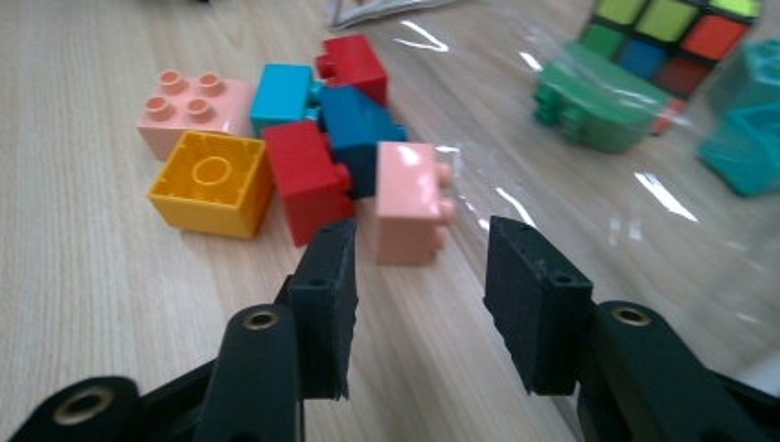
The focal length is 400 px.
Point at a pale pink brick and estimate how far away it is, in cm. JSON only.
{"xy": [405, 205], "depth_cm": 12.5}
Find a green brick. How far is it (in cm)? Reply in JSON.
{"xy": [596, 104], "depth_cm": 16.0}
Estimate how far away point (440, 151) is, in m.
0.180
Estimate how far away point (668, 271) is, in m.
0.152
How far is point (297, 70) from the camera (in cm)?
15.7
